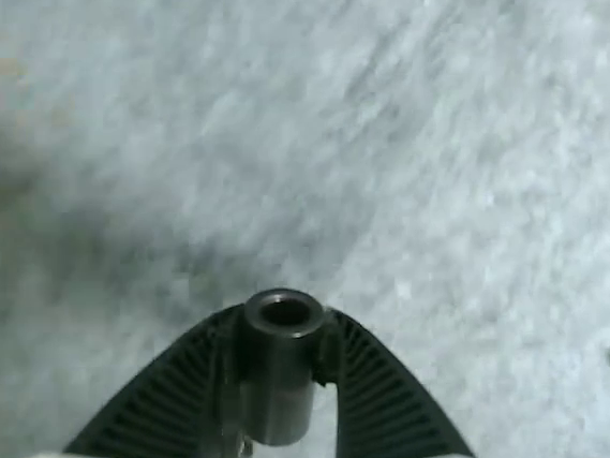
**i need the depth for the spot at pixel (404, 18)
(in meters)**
around 0.122 metres

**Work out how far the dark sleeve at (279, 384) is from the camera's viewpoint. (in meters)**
around 0.114 metres

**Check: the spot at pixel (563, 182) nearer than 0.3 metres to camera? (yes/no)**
yes

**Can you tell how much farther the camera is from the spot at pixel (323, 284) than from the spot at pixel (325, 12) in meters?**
around 0.039 metres

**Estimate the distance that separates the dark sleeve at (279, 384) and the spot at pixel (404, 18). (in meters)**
around 0.095 metres

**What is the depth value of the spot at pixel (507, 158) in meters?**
around 0.140 metres

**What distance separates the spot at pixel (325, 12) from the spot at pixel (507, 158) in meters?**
around 0.066 metres

